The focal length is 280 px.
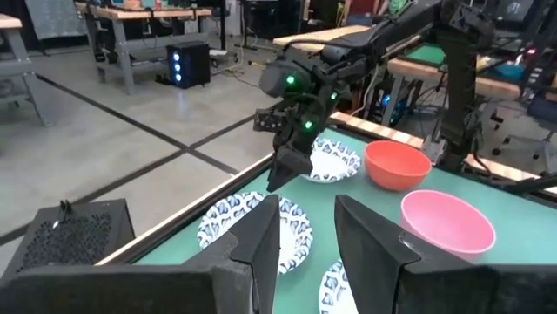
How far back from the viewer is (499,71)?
157.6 cm

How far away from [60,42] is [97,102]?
6.975 feet

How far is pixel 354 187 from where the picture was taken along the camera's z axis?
0.67 m

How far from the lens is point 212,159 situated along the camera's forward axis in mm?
2042

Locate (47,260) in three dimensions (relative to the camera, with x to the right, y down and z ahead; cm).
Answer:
(-54.5, 23.5, 64.9)

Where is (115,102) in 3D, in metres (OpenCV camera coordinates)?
(-1.658, -0.564, 2.794)

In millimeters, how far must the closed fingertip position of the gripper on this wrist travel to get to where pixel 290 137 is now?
362

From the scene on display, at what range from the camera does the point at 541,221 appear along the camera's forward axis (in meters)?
0.60

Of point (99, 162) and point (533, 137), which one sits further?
point (533, 137)

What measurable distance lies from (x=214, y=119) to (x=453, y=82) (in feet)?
7.44

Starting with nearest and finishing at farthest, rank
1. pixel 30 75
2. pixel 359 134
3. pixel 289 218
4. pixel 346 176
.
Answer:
pixel 289 218
pixel 346 176
pixel 359 134
pixel 30 75

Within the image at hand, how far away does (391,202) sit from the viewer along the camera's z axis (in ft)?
2.07

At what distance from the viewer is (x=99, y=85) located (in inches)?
123.92

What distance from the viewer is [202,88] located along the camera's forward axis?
132.30 inches

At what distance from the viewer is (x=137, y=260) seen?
17.37 inches

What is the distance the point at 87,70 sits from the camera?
3580mm

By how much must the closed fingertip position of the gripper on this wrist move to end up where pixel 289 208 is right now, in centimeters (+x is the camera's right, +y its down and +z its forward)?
(0.5, 7.7, 43.8)

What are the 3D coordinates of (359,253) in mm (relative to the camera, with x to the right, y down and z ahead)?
(23, 27, 81)

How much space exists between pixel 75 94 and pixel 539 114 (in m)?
4.03

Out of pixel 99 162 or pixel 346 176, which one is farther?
pixel 99 162

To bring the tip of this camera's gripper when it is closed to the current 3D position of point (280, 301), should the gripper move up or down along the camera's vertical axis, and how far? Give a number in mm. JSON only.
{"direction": "down", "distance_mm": 188}

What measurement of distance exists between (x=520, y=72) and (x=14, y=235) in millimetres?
2750

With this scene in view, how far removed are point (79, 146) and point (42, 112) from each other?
1.628ft

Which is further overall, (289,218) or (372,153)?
(372,153)

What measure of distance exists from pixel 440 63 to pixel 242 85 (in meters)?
2.50

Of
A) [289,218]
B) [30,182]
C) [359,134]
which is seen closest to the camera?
[289,218]

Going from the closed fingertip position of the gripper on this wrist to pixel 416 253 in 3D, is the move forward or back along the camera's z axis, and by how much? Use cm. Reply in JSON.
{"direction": "back", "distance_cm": 4.7}
